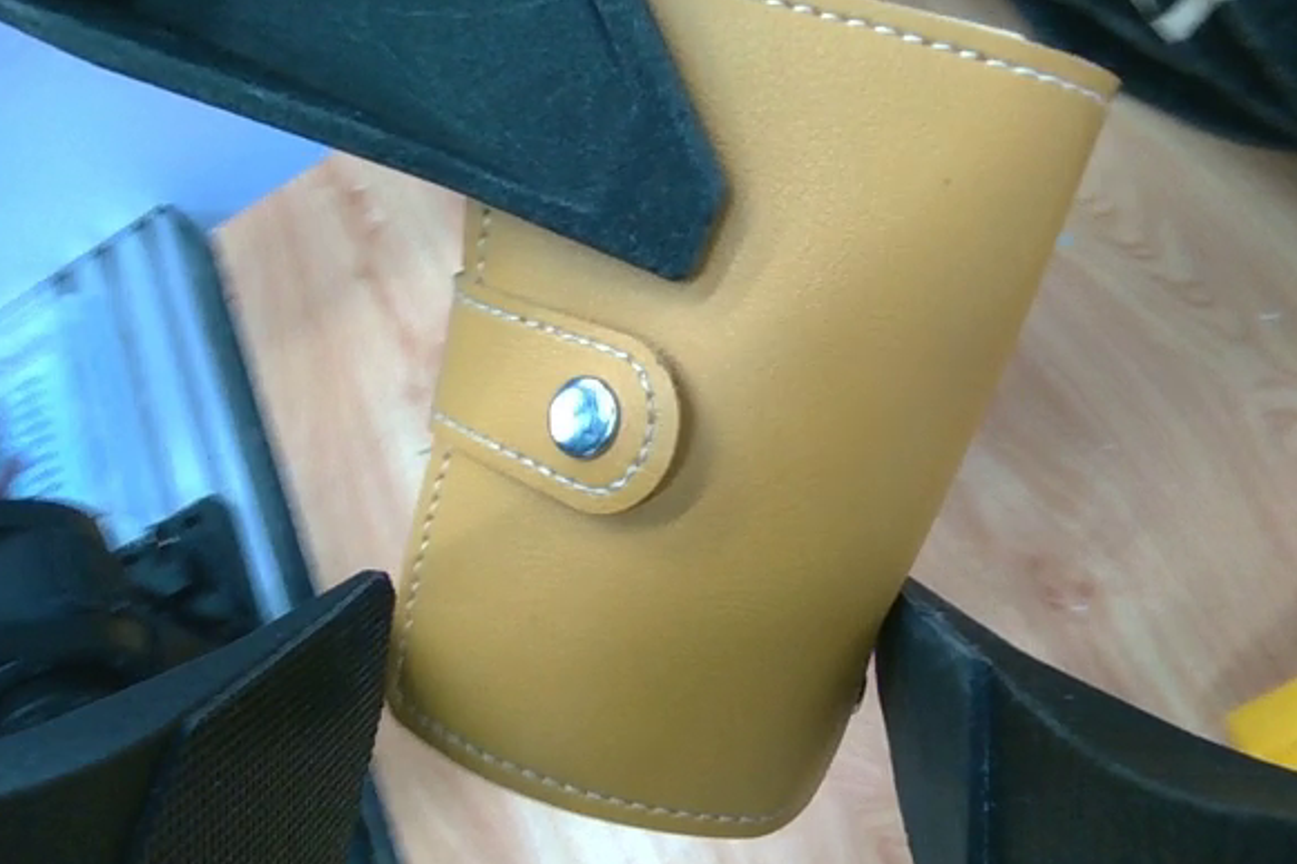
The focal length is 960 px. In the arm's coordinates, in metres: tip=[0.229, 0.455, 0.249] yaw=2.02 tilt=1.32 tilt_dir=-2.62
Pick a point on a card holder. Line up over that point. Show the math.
Card holder: pixel (740, 389)
Going straight down, the gripper lands at: (633, 598)
Gap right in the image ≈ 0.027 m
Gap up in the image ≈ 0.009 m
Image right, in the arm's axes = (cos(yaw), sin(yaw)) = (cos(2.02), sin(2.02)) = (-0.434, 0.901)
Image up, in the arm's axes = (-sin(yaw), cos(yaw)) = (-0.901, -0.434)
Move = gap right * image right + gap up * image up = 0.027 * (-0.434, 0.901) + 0.009 * (-0.901, -0.434) = (-0.020, 0.020) m
New position = tip + move = (0.229, 0.455) + (-0.020, 0.020) = (0.209, 0.475) m
Distance to move = sqrt((-0.020)^2 + 0.020^2) = 0.028 m
Lined up before moving (within 0.02 m)? 0.028 >= 0.02, so no
